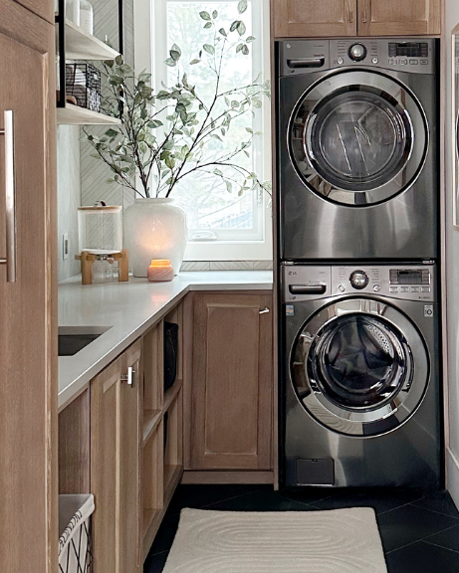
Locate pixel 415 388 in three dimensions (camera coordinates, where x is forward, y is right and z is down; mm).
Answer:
(3899, 803, 432)

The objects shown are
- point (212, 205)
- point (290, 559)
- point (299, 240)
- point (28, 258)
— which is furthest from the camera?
point (212, 205)

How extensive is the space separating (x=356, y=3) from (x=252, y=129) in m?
0.98

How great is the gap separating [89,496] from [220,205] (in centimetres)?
263

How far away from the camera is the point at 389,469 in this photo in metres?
3.94

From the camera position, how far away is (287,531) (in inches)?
138

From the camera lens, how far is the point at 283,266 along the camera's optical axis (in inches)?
153

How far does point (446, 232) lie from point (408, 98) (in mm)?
593

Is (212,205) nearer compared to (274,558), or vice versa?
(274,558)

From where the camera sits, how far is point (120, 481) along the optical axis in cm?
260

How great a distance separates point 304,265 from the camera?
3.86 meters

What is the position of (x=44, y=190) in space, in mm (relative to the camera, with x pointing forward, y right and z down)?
(1739, -354, -187)

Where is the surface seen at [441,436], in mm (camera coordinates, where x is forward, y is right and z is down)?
(3922, 917, 638)

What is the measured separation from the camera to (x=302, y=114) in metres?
3.79

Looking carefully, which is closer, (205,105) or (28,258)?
(28,258)

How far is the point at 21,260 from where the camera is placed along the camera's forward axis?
1.59 meters

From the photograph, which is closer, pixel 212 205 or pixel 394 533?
pixel 394 533

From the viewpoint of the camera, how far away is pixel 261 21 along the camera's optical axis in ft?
14.7

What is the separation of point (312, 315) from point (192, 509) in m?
0.93

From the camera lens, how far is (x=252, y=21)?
4.48m

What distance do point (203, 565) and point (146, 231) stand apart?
1654mm

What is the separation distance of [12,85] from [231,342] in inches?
102

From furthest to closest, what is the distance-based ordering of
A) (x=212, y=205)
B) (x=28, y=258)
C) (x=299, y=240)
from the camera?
1. (x=212, y=205)
2. (x=299, y=240)
3. (x=28, y=258)
